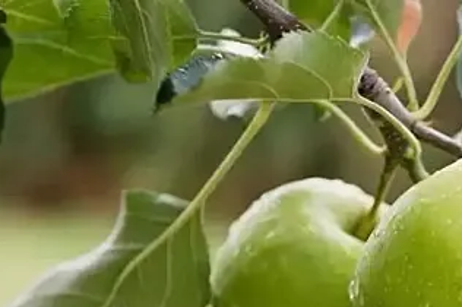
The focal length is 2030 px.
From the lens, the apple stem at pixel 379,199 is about 0.554 m away.
